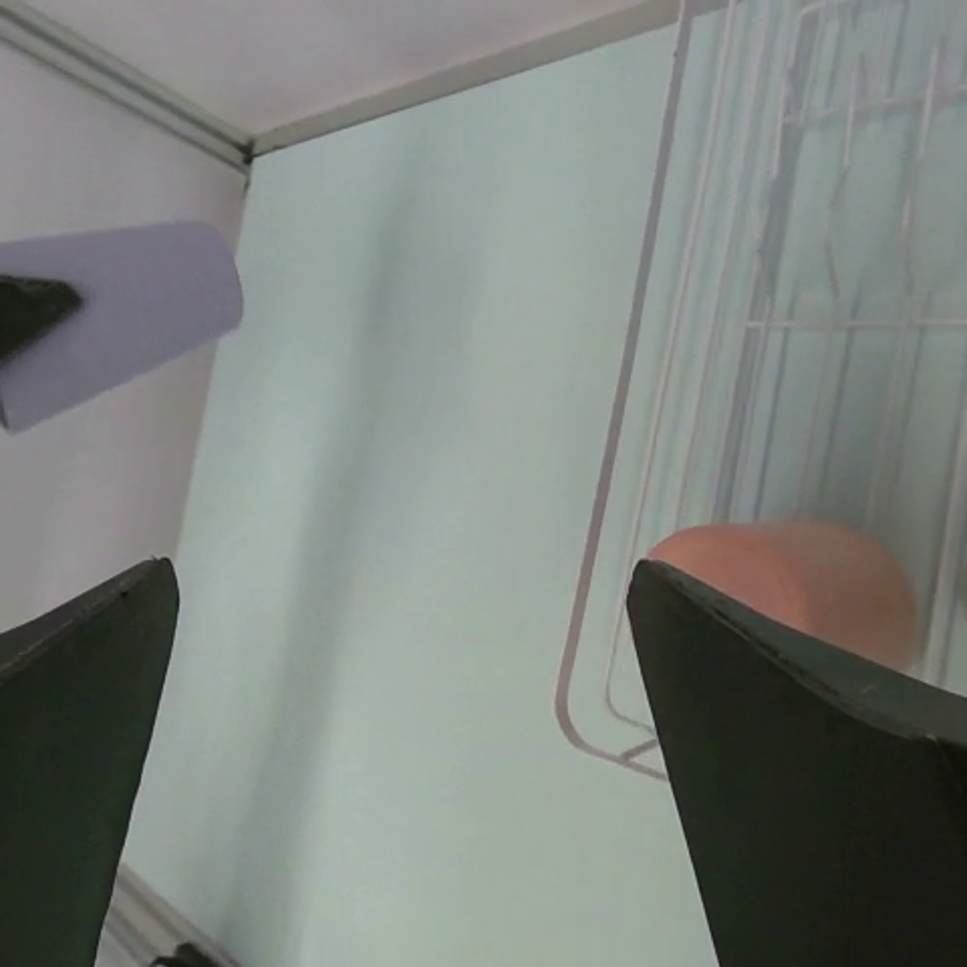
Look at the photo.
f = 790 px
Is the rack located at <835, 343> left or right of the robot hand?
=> Right, as far as I can tell.
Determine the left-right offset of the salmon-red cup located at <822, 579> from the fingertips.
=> Roughly 14.1 cm right for the salmon-red cup located at <822, 579>.
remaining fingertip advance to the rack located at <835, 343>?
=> 22.1 cm.
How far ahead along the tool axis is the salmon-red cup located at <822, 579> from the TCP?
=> Roughly 6.1 cm.
